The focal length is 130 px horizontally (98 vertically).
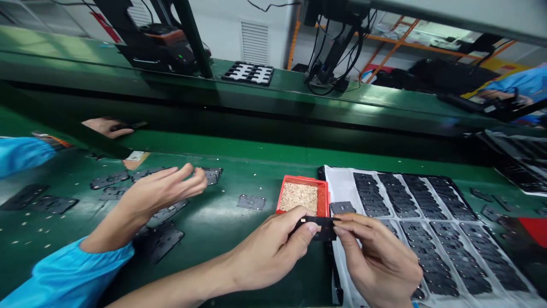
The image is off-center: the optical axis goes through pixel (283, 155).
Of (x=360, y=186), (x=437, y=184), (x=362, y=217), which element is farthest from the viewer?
(x=437, y=184)

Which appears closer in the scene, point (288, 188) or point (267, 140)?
point (288, 188)

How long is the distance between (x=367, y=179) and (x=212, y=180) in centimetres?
49.0

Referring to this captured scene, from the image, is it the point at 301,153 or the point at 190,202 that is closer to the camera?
the point at 190,202

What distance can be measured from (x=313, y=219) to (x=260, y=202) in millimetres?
210

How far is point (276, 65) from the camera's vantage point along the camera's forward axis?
2047 millimetres

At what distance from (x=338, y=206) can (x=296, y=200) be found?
0.119 meters

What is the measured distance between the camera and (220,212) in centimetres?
33.3

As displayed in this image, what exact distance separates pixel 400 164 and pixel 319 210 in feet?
1.488

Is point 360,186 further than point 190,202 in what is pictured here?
Yes

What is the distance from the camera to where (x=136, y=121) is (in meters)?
0.497

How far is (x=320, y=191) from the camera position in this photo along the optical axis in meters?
0.391

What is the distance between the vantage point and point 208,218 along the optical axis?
0.320 m

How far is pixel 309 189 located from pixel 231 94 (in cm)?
111.7

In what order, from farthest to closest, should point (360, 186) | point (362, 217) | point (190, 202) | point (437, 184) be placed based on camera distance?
1. point (437, 184)
2. point (360, 186)
3. point (190, 202)
4. point (362, 217)

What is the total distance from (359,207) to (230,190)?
1.222ft

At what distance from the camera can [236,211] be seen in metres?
0.338

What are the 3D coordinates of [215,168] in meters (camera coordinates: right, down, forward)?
(-0.208, 0.051, 0.406)

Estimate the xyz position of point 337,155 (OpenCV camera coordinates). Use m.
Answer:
(0.216, -0.001, 0.532)

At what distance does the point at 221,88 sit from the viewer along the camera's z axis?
822 mm

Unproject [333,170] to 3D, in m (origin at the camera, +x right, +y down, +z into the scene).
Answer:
(0.165, 0.065, 0.439)

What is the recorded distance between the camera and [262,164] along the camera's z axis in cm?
43.7

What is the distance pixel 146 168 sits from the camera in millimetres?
382
